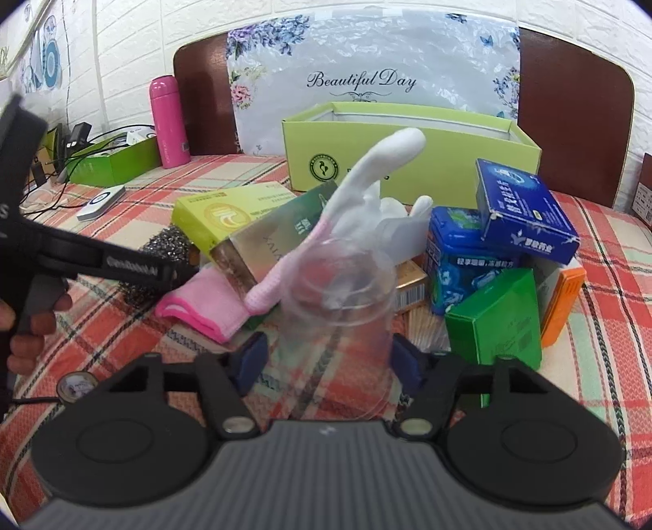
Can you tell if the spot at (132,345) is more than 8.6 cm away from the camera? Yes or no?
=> yes
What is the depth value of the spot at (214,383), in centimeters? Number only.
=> 7.3
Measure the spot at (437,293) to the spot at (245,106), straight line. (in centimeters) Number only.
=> 48.7
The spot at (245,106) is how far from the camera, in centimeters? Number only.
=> 48.7
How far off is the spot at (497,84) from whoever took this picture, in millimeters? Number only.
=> 323
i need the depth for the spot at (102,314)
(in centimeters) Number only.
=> 20.7
